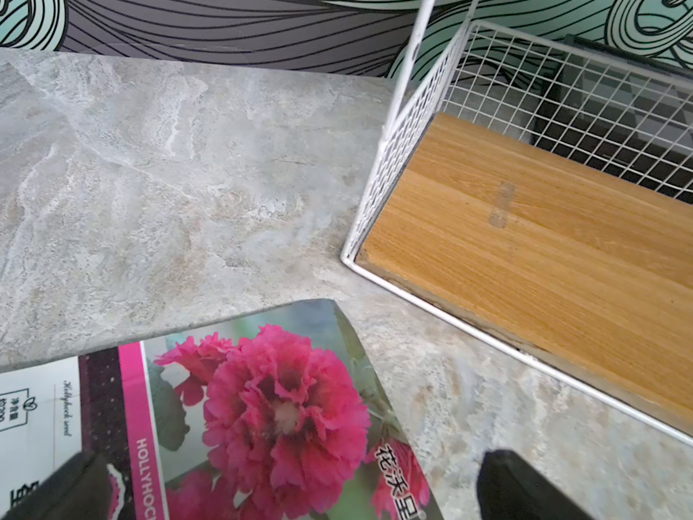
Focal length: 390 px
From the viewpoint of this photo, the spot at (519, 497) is 0.086 metres away.
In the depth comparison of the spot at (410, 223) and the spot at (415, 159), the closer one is the spot at (410, 223).
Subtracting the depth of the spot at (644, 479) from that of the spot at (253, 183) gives 0.066 metres.
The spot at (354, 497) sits 0.161 metres from the camera.
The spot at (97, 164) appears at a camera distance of 0.246 metres.
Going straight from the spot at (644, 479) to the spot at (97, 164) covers 0.346 metres.
